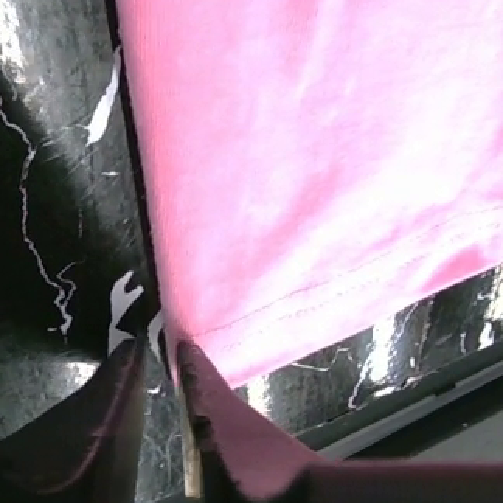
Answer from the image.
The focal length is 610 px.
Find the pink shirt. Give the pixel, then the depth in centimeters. (333, 104), 13.4 cm
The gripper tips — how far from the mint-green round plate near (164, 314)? not visible
